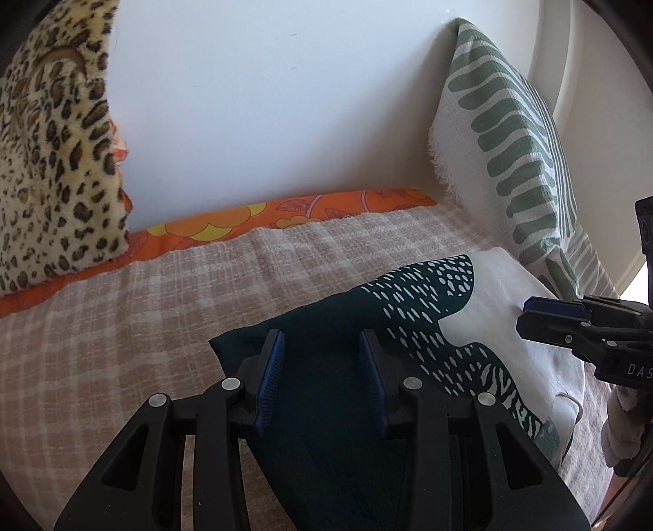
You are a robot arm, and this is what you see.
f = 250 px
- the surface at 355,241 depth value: 28 centimetres
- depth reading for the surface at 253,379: 8 centimetres
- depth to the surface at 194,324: 17 centimetres
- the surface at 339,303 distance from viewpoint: 13 centimetres
